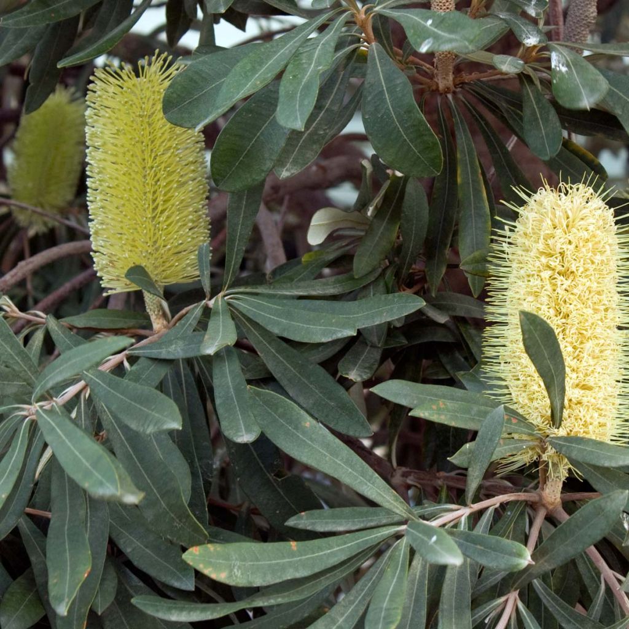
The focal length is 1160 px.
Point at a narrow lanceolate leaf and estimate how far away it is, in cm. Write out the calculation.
Location: (280, 556)
Opposite edges: (185, 560), (398, 528)
Apparent size = sqrt((398 - 185)^2 + (560 - 528)^2) = 215 px
Physical size: about 11.0 cm
Depth = focal length * physical size / apparent size = 1160 * 11.0 / 215 = 59.3 cm
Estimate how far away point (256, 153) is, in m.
0.673
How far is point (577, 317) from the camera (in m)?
0.639
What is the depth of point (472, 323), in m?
0.801
